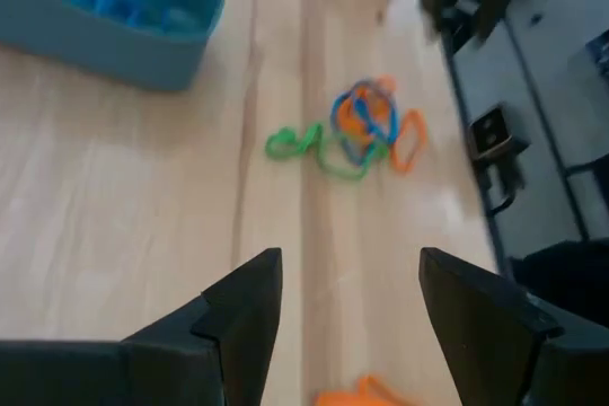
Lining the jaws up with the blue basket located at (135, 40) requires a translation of 114 millimeters left and 74 millimeters up.
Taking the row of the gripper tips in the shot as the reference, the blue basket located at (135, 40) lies above it.
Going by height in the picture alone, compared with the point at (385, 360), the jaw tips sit higher.
